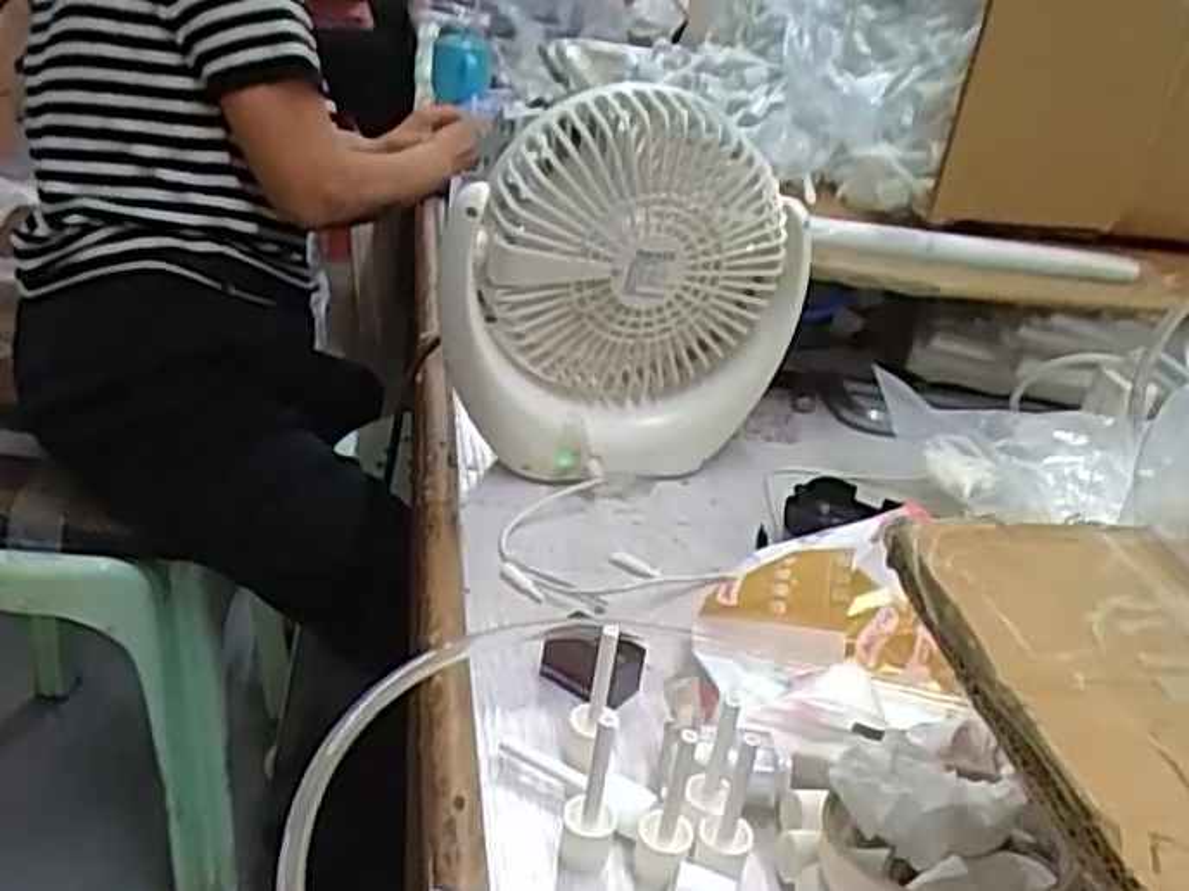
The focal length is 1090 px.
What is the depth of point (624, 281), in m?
0.573
